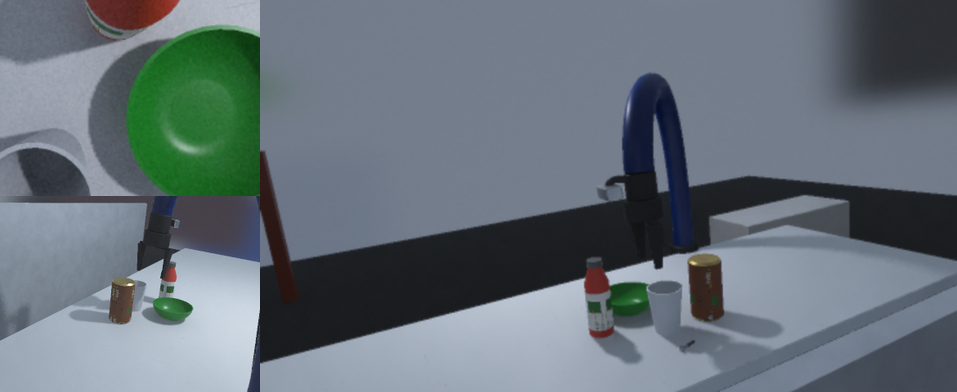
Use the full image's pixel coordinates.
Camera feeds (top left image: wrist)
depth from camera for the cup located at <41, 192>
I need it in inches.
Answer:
9.8 in
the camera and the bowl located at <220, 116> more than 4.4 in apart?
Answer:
yes
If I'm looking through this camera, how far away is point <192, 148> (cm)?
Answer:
27.5 cm
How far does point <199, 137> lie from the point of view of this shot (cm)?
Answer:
27.5 cm
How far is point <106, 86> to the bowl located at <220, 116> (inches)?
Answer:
3.6 in
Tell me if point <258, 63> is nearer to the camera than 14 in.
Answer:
yes
